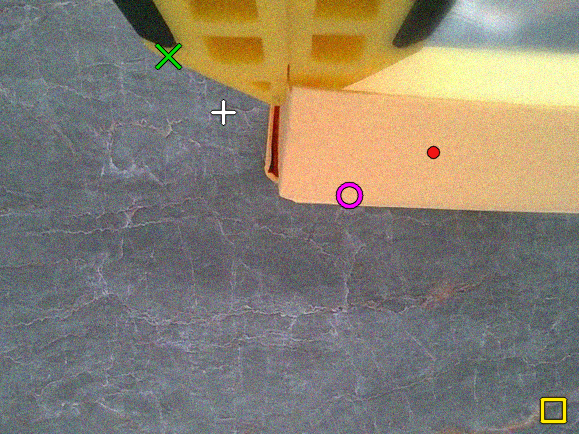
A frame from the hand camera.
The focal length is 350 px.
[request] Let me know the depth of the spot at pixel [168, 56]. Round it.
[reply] 7 cm
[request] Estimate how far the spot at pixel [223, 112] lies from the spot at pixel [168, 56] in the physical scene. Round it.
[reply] 14 cm
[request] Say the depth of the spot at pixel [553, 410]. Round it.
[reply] 24 cm
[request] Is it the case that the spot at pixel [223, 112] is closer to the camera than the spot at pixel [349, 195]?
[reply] no
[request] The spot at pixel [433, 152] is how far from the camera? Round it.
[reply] 9 cm
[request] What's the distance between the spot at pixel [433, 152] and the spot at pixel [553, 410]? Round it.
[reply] 25 cm
